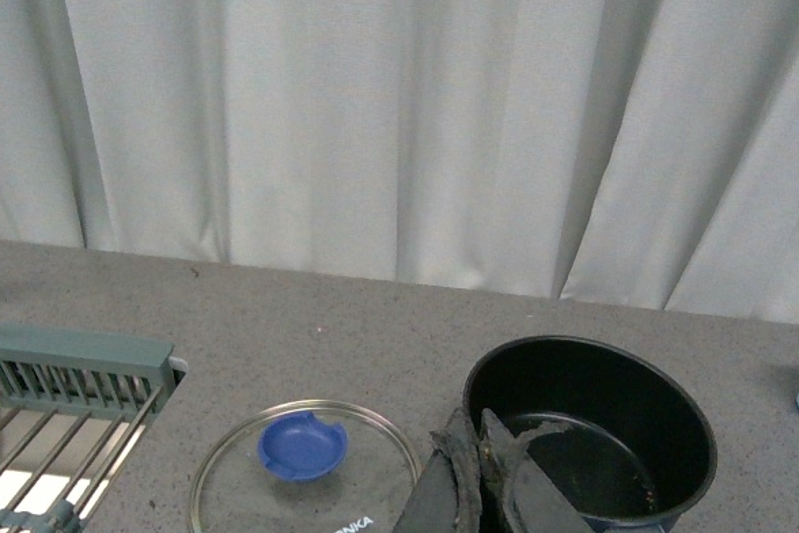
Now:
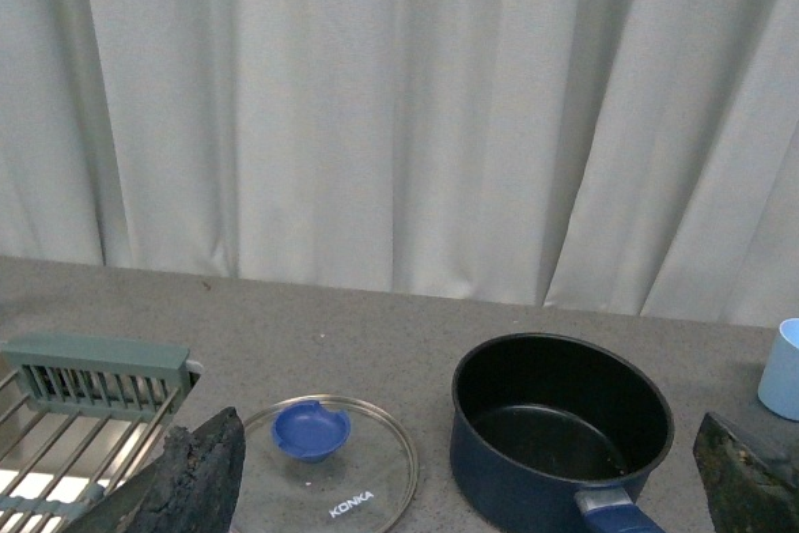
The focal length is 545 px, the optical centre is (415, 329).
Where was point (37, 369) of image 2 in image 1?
[7, 364]
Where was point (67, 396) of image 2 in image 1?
[41, 392]
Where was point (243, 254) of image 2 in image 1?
[235, 239]
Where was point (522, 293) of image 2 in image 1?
[537, 283]
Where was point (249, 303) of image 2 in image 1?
[240, 293]
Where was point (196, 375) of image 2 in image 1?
[180, 374]
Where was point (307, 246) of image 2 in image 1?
[304, 231]
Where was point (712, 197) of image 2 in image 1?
[754, 183]
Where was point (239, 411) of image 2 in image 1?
[226, 417]
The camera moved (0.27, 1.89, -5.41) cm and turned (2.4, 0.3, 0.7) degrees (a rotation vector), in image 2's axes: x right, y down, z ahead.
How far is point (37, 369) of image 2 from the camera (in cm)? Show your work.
Match in image 1: (7, 364)
Lens distortion: small
With the camera's turn undone = (7, 364) rotated by (-2.4, -0.3, -0.7) degrees = (2, 392)
Shift in x = 2 - 37 = -35 px
Pixels from centre = 2 - 415 = -413 px
Depth = (focal length × move right - pixels from centre × move ahead) / shift = (545 × 0.27 - (-413) × (-5.41)) / (-35) = (147.15 - 2234.33) / (-35) = -2087.18 / (-35) = 59.6 cm
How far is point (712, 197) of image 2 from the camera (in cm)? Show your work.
Match in image 1: (754, 183)
Lens distortion: small
With the camera's turn undone = (754, 183) rotated by (-2.4, -0.3, -0.7) degrees = (745, 204)
Shift in x = 745 - 712 = 33 px
Pixels from centre = 745 - 415 = 330 px
Depth = (focal length × move right - pixels from centre × move ahead) / shift = (545 × 0.27 - 330 × (-5.41)) / 33 = (147.15 - (-1785.3)) / 33 = 1932.45 / 33 = 58.6 cm
